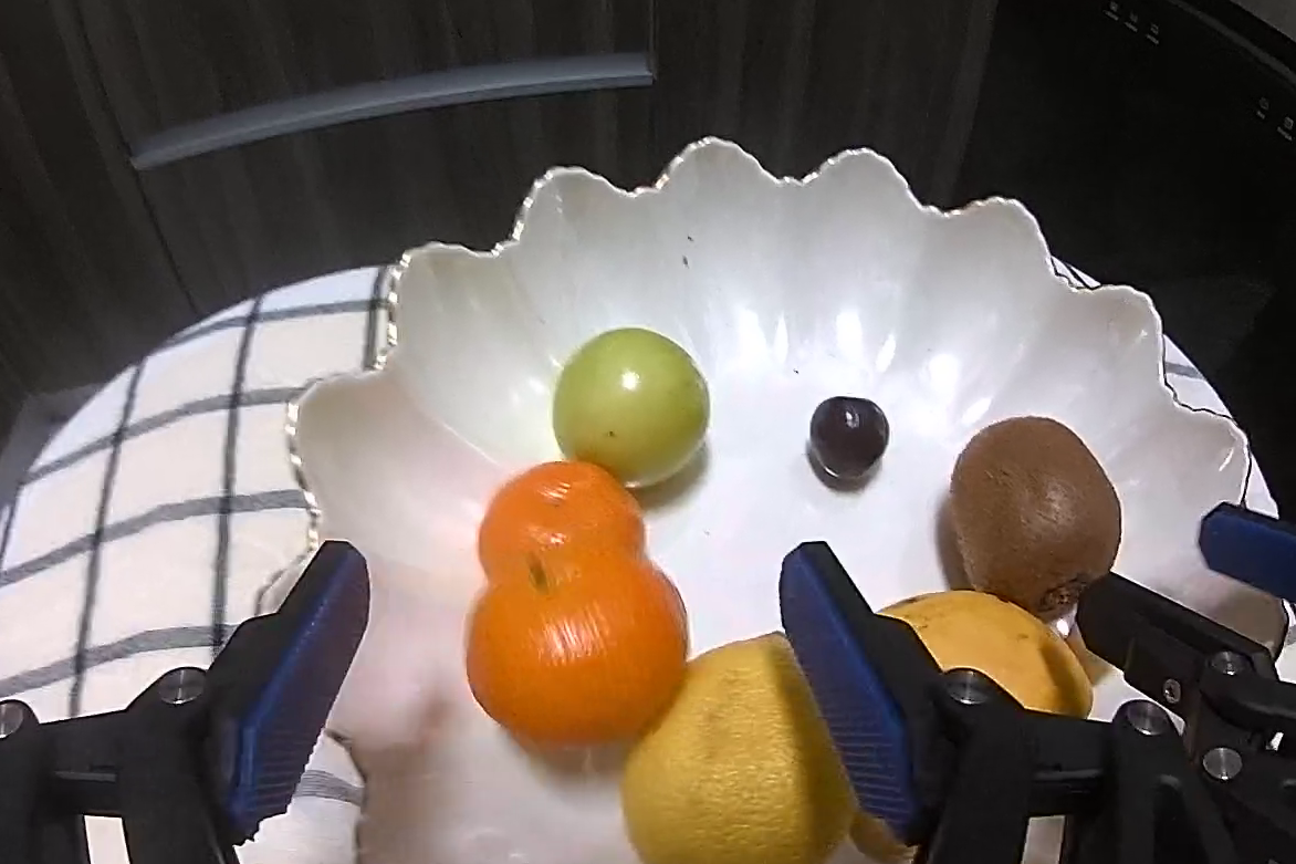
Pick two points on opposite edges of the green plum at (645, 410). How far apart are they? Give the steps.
Physical size ≈ 4.6 cm
Endpoints: (563, 371), (702, 437)
Size in pixels = √((702 − 563)² + (437 − 371)²) = 154 px
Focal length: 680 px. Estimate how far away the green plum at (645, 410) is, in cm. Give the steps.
Depth = focal length × physical size / size in pixels = 680 × 4.6 / 154 = 20.3 cm
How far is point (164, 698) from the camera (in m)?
0.07
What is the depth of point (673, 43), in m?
0.64
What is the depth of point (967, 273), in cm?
23.2
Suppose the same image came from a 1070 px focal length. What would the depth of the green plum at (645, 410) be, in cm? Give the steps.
Depth = focal length × physical size / size in pixels = 1070 × 4.6 / 154 = 32.0 cm
